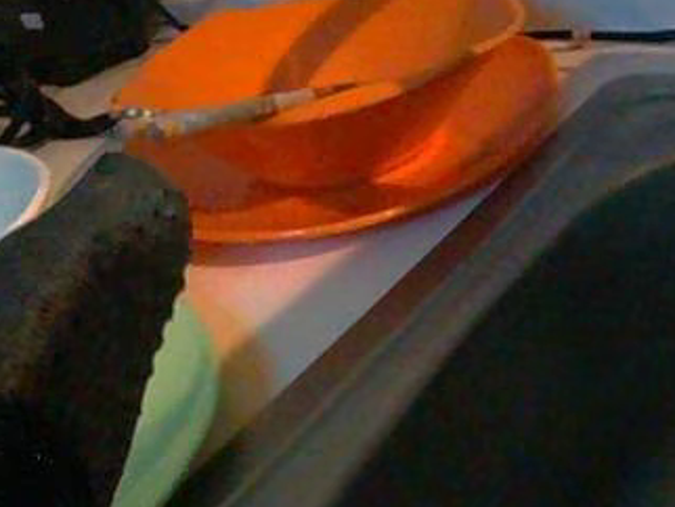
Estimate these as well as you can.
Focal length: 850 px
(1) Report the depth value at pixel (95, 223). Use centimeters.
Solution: Maybe 8.2 cm.
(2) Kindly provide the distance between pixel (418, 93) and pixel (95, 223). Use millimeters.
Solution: Close to 245 mm.
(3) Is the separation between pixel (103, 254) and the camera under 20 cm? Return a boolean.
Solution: True
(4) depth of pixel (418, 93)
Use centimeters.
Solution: Estimated at 31.4 cm.
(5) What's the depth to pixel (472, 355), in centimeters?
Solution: I'd estimate 28.1 cm.
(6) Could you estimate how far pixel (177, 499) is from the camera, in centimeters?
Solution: 23.6 cm from the camera.
